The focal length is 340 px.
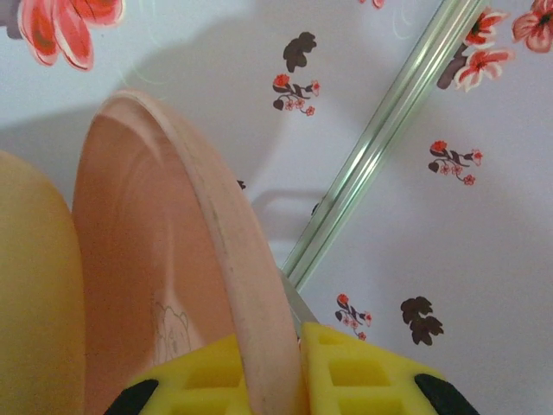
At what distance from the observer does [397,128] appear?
1.463 feet

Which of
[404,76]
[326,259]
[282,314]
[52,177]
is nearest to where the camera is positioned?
[282,314]

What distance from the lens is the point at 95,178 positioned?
0.169 meters

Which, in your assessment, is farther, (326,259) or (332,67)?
(326,259)

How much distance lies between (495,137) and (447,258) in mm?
145

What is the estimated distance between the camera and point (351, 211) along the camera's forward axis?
19.38 inches

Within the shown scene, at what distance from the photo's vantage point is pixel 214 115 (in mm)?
342

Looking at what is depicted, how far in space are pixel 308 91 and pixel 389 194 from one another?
7.06 inches

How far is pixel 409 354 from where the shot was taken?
409 millimetres

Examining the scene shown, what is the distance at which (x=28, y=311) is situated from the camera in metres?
0.076

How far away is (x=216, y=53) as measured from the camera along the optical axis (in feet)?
1.012

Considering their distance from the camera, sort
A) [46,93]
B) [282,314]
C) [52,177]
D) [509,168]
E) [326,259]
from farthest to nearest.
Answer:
[326,259] → [509,168] → [52,177] → [46,93] → [282,314]

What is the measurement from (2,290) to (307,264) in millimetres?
460

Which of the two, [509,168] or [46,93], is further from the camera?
[509,168]

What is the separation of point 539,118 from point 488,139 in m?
0.048

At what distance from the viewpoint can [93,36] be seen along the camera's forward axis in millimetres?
257

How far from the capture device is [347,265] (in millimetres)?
490

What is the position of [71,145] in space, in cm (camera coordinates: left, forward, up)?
(18.2, 29.2, 5.5)

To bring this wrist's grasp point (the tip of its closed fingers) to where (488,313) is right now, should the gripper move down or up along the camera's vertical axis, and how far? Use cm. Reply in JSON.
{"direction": "down", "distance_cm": 7.5}

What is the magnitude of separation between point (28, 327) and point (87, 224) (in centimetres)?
11.9

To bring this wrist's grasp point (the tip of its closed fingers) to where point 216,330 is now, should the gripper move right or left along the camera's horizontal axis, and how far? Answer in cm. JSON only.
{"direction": "left", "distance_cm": 2.7}

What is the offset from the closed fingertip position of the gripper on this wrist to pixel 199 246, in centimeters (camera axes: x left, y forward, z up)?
(3.4, 4.4, 2.1)

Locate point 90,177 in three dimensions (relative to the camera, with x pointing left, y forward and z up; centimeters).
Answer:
(9.6, 17.0, 1.6)

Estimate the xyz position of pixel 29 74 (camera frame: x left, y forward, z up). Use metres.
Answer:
(0.188, 0.251, 0.100)

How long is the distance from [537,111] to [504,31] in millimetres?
104

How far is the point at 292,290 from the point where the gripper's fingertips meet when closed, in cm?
19.8

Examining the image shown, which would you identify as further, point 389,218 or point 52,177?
point 389,218
